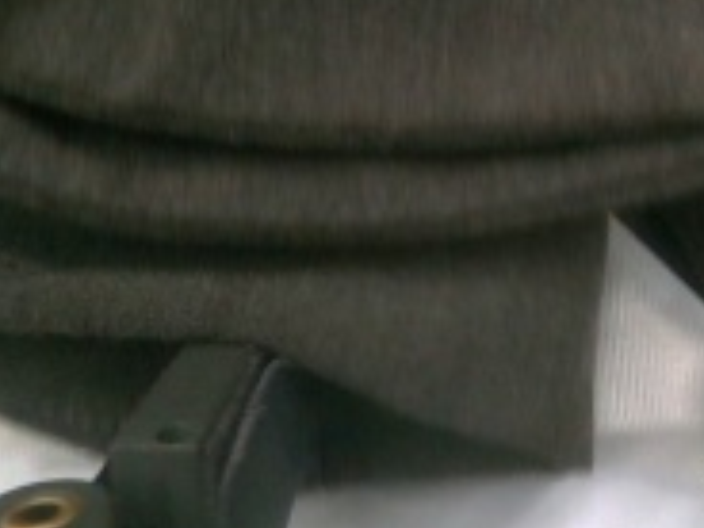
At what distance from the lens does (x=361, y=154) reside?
0.286 feet

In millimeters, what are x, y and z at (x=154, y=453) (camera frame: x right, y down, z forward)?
(-16, 16, 69)

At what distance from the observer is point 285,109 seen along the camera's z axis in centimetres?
8.4

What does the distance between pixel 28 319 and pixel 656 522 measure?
0.300ft

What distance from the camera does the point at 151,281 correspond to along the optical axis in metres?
0.089

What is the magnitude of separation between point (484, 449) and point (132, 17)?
6.7 centimetres

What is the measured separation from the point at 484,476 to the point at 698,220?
45 mm

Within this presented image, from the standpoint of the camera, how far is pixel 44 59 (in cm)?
8.4

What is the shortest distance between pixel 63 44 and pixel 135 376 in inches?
1.41

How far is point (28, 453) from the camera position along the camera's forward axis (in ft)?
0.338

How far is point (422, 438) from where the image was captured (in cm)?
10.6

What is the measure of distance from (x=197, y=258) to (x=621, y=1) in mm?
51

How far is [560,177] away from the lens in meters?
0.085

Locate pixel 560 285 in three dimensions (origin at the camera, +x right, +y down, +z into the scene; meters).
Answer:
(0.024, 0.002, 0.094)

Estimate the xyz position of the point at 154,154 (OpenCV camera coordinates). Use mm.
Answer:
(-20, -11, 87)

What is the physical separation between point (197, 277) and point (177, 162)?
1.2 centimetres

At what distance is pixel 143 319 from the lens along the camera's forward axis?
0.088m

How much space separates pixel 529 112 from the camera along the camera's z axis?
0.084 meters
